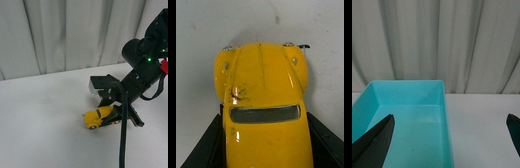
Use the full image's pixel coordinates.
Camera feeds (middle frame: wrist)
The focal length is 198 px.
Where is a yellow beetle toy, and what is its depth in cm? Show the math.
Position in the image: (263, 117)
Endpoints: (222, 120), (306, 115)
Size in pixels = √((306 - 222)² + (120 - 115)²) = 84 px
True size ≈ 3.4 cm
Depth = focal length · true size / size in pixels = 198 · 3.4 / 84 = 8.0 cm
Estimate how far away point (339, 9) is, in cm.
12.3
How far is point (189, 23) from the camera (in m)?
0.123
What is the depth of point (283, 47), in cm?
9.6
